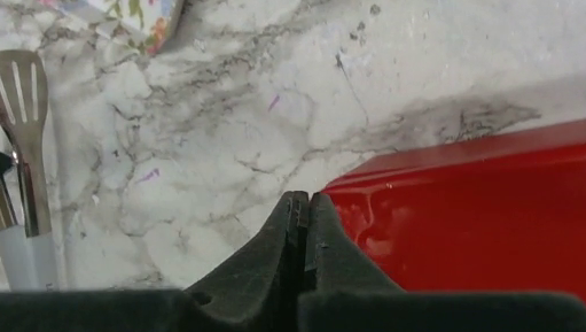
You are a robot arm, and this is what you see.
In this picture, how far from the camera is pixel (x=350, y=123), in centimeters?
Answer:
Pixel (x=350, y=123) sits about 28.7 centimeters away.
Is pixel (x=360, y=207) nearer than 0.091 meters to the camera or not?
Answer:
no
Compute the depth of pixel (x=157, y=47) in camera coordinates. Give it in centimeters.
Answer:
Roughly 32.2 centimeters from the viewpoint.
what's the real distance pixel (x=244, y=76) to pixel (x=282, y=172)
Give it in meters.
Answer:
roughly 0.065 meters
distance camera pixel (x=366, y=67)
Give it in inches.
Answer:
Around 10.8 inches.
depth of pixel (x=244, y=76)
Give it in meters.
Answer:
The camera is 0.314 meters from pixel (x=244, y=76).
